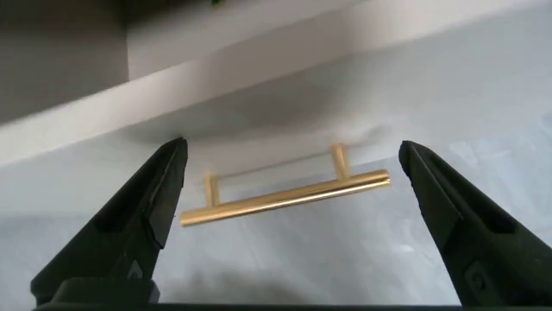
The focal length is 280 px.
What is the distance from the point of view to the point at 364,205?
417mm
